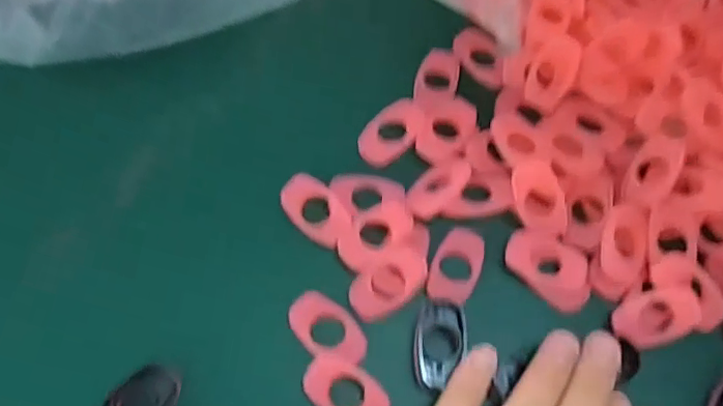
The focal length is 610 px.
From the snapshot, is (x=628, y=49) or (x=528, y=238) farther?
(x=628, y=49)

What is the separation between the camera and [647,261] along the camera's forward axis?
9.65 inches

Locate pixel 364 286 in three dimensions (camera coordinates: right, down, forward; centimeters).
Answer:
(0.1, 3.3, 23.8)

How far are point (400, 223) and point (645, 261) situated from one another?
0.100 m

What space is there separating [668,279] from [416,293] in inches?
3.93

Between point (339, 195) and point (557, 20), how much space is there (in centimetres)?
13.2

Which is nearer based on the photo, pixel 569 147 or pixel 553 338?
pixel 553 338

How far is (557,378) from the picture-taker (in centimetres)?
21.4

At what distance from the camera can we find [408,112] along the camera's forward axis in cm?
26.9

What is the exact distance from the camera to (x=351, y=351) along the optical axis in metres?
0.228

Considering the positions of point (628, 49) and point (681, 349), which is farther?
point (628, 49)

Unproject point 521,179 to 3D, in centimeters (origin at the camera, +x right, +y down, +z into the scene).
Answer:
(6.6, -1.0, 24.9)

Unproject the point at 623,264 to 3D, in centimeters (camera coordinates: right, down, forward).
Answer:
(10.5, 2.5, 24.4)

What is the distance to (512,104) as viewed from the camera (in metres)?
0.277

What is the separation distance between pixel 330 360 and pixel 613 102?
0.167 metres

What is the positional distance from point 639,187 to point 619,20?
8.0 cm

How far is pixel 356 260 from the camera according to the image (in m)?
0.241

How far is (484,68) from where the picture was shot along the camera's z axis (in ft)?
0.941

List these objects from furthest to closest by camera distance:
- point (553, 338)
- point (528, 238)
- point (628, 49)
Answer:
1. point (628, 49)
2. point (528, 238)
3. point (553, 338)

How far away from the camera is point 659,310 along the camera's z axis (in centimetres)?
23.7

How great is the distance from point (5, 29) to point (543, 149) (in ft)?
0.758

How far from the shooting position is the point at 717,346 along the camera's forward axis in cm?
24.1

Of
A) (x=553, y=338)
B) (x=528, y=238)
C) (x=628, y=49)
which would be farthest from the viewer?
(x=628, y=49)
